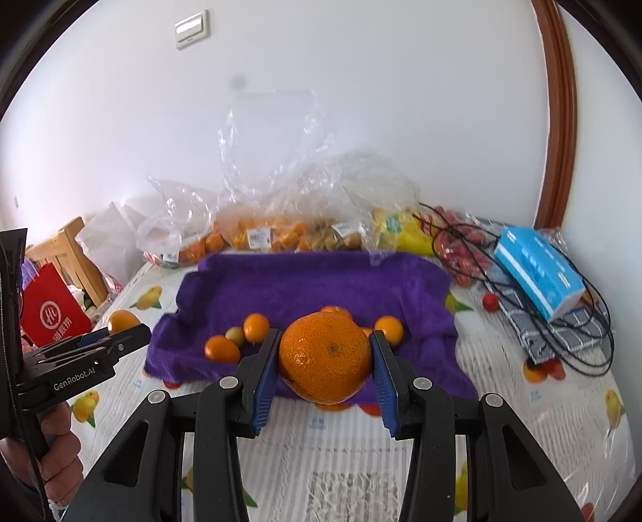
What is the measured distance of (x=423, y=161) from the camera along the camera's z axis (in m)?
0.43

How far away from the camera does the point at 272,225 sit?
42.5 cm

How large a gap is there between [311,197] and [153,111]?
488mm

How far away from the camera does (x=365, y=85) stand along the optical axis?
0.36 meters

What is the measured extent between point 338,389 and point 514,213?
60.9 centimetres

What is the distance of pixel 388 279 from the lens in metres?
0.35

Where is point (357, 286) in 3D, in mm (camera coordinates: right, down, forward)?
(46, 18, 357)

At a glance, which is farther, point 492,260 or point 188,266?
point 188,266

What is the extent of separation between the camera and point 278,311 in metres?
0.33

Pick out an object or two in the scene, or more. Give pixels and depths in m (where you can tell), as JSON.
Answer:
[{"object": "wooden chair", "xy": [63, 249]}, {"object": "round mandarin", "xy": [325, 357], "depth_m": 0.096}, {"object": "blue box", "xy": [538, 271], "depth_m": 0.252}, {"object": "red bag", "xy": [52, 317]}]

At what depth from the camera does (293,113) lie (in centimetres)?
31.8

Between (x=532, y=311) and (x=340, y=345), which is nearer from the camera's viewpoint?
(x=340, y=345)

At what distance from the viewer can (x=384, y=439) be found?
0.616 ft

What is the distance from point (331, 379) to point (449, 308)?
10.60 inches

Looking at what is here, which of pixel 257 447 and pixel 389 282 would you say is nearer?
pixel 257 447

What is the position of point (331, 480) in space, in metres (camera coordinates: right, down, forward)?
(0.005, 0.180, 0.159)

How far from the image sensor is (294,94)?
0.999 ft

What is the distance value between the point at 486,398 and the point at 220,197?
33.8cm
